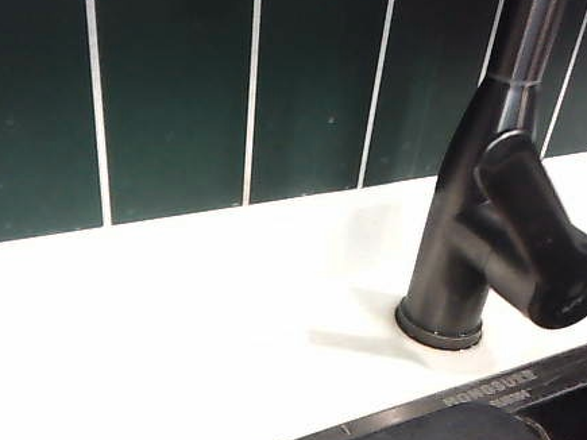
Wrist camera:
The distance between the lens and the spot at (462, 207) is 30.1 cm.
Of the spot at (502, 180) and the spot at (351, 146), the camera is closer to the spot at (502, 180).
From the lens, the spot at (255, 397) is about 28.8 cm away.
Judging by eye, the spot at (11, 123) is 26.2 cm from the camera.
Checking the spot at (138, 243) against the spot at (354, 261), the farther from the camera turns out to be the spot at (354, 261).
The real-world distance between the spot at (351, 146) and the spot at (502, 180) is approximately 14.9 cm.
A straight line from the spot at (11, 123) to the spot at (354, 261) would be 21.1 cm long.
